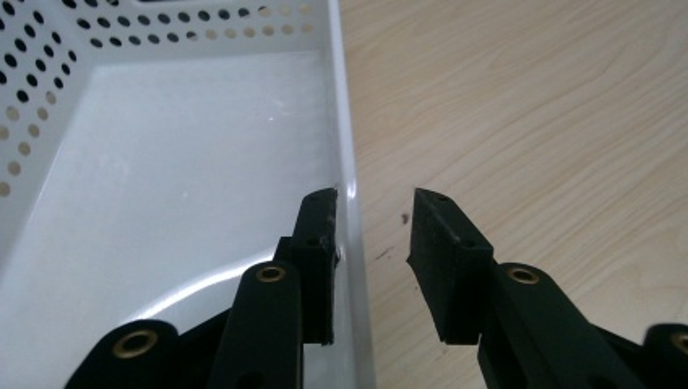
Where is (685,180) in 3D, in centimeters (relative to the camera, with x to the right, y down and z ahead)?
(21.7, -0.9, 22.2)

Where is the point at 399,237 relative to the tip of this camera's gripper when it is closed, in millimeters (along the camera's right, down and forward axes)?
(23, 18, 95)

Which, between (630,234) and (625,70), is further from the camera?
(625,70)

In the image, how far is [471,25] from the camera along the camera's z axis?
0.309 metres

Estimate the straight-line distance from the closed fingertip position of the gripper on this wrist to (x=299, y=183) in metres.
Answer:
0.118

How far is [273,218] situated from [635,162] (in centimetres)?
23.8

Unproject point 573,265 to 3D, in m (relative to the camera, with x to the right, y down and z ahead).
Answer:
(0.129, 0.040, 0.197)

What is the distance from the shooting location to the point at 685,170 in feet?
0.742

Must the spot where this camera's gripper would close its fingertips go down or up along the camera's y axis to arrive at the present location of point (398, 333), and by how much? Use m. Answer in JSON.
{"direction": "down", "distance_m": 0.064}

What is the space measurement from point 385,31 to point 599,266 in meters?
0.240

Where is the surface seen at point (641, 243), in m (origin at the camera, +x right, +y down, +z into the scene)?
(0.172, 0.028, 0.202)

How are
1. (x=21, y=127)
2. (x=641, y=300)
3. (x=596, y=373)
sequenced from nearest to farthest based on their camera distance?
(x=596, y=373) → (x=641, y=300) → (x=21, y=127)

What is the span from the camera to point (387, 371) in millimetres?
172

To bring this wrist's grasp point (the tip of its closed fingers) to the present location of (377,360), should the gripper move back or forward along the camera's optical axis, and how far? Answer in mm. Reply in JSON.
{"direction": "forward", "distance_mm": 61}

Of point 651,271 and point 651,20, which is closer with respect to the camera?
point 651,271

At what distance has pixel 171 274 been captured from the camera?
19.7 cm

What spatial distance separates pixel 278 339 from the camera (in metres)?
0.055

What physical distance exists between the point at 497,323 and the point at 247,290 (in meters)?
0.049

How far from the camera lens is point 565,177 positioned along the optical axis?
226 millimetres

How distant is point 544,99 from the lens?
0.261 meters

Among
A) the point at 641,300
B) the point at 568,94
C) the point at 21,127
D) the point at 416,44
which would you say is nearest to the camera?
the point at 641,300

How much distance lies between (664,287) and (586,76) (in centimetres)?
16.5

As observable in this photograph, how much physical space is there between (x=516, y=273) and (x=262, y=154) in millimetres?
193

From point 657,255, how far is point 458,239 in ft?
0.648

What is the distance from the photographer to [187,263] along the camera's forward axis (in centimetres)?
20.0

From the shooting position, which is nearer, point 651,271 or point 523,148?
point 651,271

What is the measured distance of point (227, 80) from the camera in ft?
0.886
